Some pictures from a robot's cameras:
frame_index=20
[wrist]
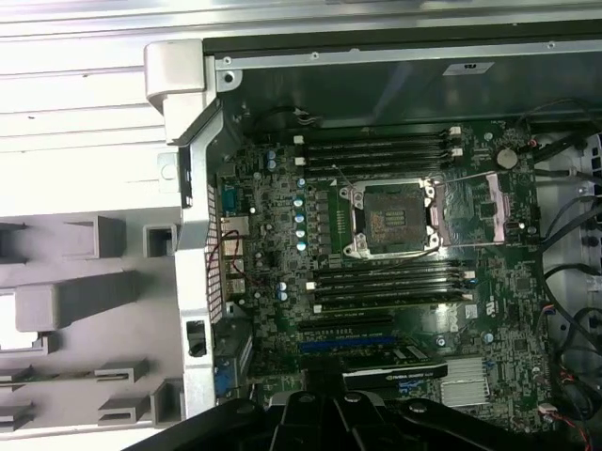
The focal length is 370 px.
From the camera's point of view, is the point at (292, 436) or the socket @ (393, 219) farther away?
the socket @ (393, 219)

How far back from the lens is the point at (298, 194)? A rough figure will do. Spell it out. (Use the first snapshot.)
three hundred fifty-eight millimetres

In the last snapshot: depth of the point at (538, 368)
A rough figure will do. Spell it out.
three hundred fifty-seven millimetres

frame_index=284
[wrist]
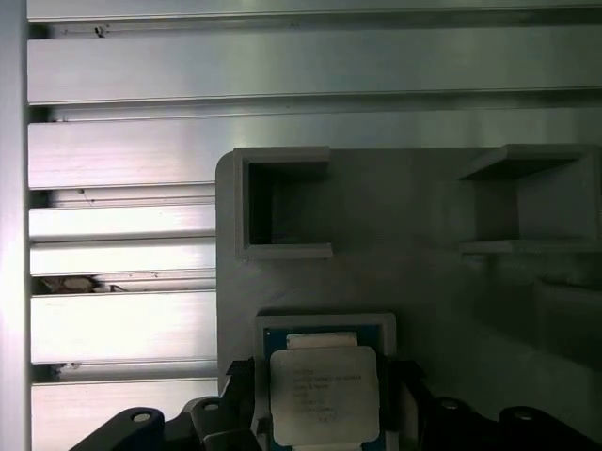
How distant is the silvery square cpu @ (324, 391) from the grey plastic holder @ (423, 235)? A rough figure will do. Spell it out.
seventy-eight millimetres

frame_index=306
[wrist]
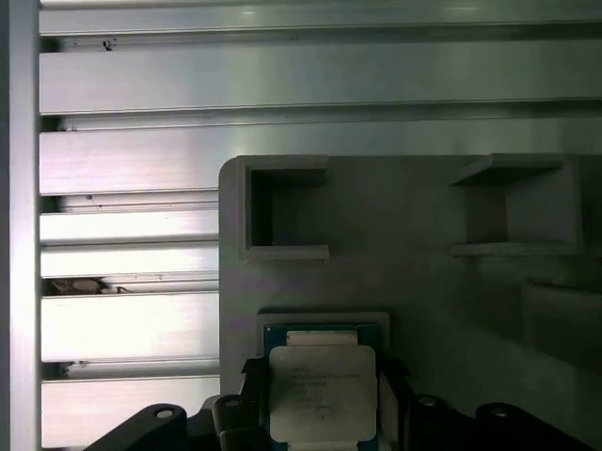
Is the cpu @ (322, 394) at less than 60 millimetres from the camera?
no

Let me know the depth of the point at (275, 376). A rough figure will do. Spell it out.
one hundred forty-nine millimetres

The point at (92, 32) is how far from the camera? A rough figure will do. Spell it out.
one hundred eighty-two millimetres

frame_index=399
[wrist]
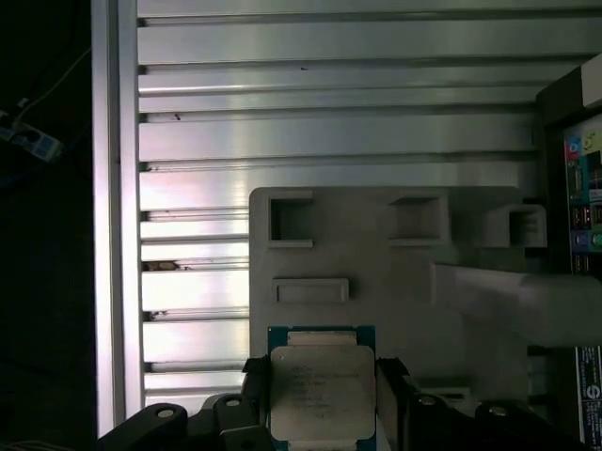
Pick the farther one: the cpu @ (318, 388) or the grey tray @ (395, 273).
the grey tray

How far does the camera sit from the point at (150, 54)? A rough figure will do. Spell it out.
three hundred millimetres

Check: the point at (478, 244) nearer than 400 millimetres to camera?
yes

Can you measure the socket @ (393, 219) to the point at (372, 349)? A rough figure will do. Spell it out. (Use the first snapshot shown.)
one hundred twenty-two millimetres

